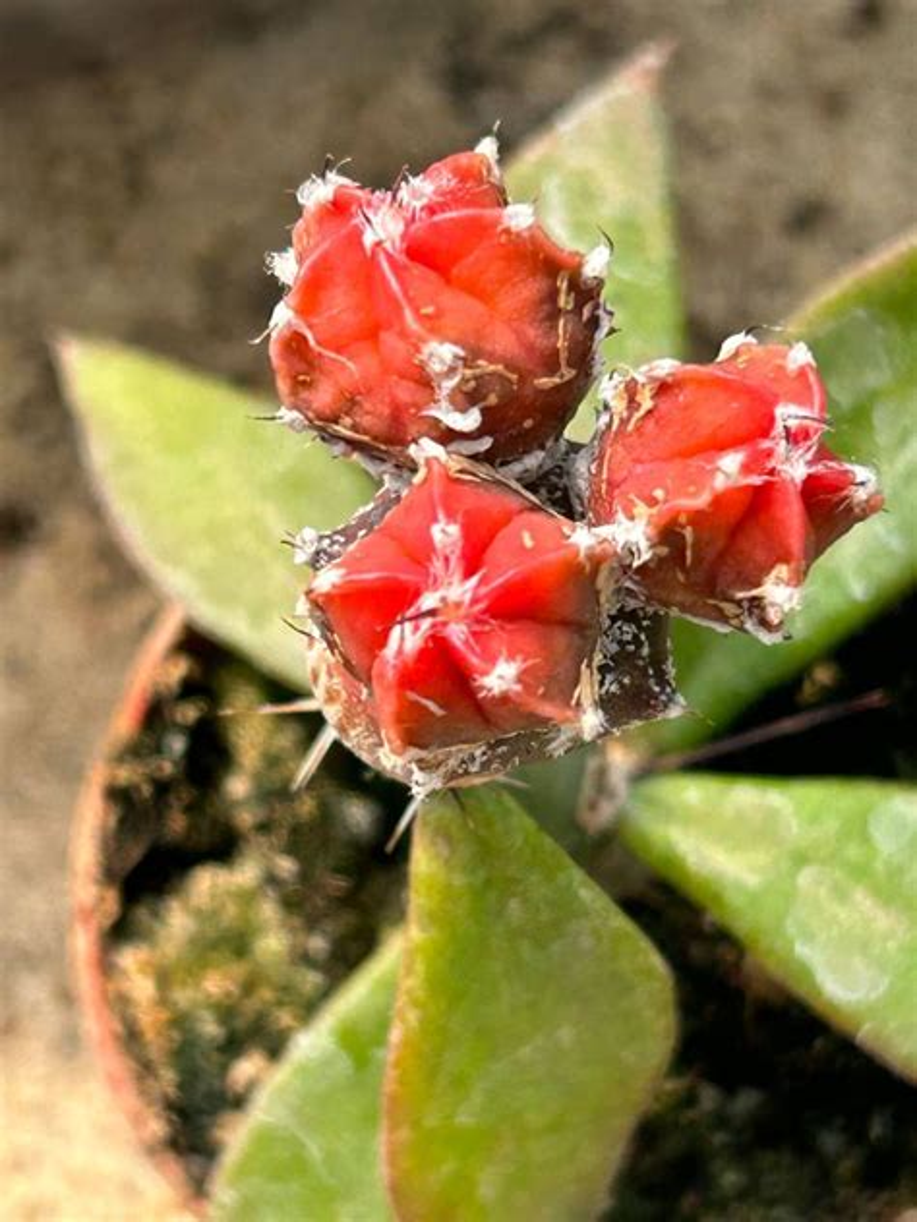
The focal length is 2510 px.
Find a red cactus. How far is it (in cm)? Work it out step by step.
Location: (434, 316)
Endpoints: (275, 269), (592, 350)
Size in pixels = √((592 − 275)² + (350 − 269)²) = 327 px
Actual size ≈ 2.0 cm
Depth = focal length × actual size / size in pixels = 2510 × 2.0 / 327 = 15.4 cm
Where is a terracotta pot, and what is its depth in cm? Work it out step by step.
Location: (105, 901)
Endpoints: (163, 611), (192, 1209)
Size in pixels = √((192 − 163)² + (1209 − 611)²) = 599 px
Actual size ≈ 5.7 cm
Depth = focal length × actual size / size in pixels = 2510 × 5.7 / 599 = 23.9 cm
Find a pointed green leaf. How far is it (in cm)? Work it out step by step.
Location: (513, 1023)
Endpoints: (505, 795), (517, 1221)
Size in pixels = √((517 − 505)² + (1221 − 795)²) = 426 px
Actual size ≈ 3.0 cm
Depth = focal length × actual size / size in pixels = 2510 × 3.0 / 426 = 17.7 cm
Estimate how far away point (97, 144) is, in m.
0.328
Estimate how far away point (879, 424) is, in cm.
20.0
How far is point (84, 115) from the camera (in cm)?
33.1
